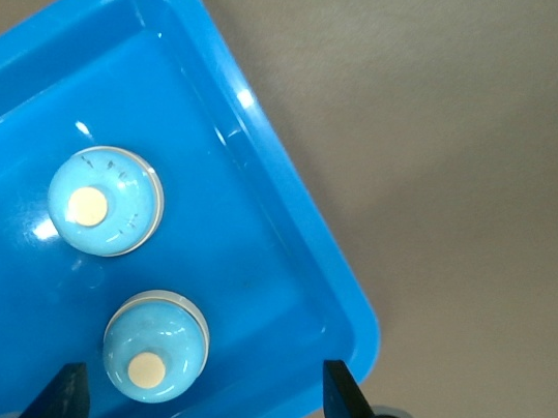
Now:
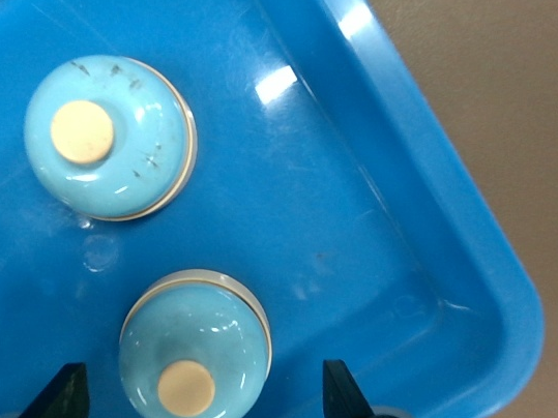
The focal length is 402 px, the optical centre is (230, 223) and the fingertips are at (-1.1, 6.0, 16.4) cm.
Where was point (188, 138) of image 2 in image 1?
[157, 202]
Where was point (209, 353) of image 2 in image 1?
[163, 348]
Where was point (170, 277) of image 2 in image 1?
[141, 295]
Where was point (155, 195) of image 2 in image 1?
[133, 241]
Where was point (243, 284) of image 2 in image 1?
[192, 301]
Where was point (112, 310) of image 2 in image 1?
[99, 316]
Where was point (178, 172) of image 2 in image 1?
[149, 227]
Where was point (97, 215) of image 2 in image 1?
[94, 253]
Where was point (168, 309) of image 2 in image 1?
[138, 318]
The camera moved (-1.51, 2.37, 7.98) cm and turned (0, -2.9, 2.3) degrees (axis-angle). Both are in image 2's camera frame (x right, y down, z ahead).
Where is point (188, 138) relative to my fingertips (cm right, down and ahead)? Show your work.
Same point in image 1: (157, 202)
Lens distortion: small
With the camera's turn undone = (157, 202) rotated by (0, 2.9, -2.3) degrees = (177, 205)
Parallax in y = 205 - 138 = 67 px
Pixels from centre = 205 - 223 = -18 px
Depth = (focal length * move down - pixels from centre * move ahead) / parallax = (402 * 2.37 - (-18) * 7.98) / 67 = (952.74 - (-143.64)) / 67 = 1096.38 / 67 = 16.4 cm
Right of the camera = (x - centre x) * depth / focal length = (188 - 230) * 16.4 / 402 = -1.7 cm
Down from the camera = (y - centre y) * depth / focal length = (138 - 223) * 16.4 / 402 = -3.5 cm
From the fingertips = (right, down, depth) - fingertips = (-1.7, -3.5, 16.4) - (-1.1, 6.0, 16.4) = (-0.6, -9.5, 0.0) cm
Is that point where the fingertips would close? no
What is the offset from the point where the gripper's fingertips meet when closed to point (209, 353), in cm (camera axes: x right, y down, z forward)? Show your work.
Same point in image 1: (163, 348)
Lens distortion: small
With the camera's turn undone = (163, 348) rotated by (0, 2.9, -2.3) degrees = (189, 349)
Parallax in x = 189 - 209 = -20 px
Pixels from centre = 189 - 230 = -41 px
Depth = (focal length * move right - pixels from centre * move ahead) / parallax = (402 * (-1.51) - (-41) * 7.98) / (-20) = (-607.02 - (-327.18)) / (-20) = -279.84 / (-20) = 14.0 cm
Right of the camera = (x - centre x) * depth / focal length = (209 - 230) * 14.0 / 402 = -0.7 cm
Down from the camera = (y - centre y) * depth / focal length = (353 - 223) * 14.0 / 402 = 4.5 cm
From the fingertips = (right, down, depth) - fingertips = (-0.7, 4.5, 14.0) - (-1.1, 6.0, 16.4) = (0.4, -1.5, -2.4) cm
Is that point where the fingertips would close? maybe
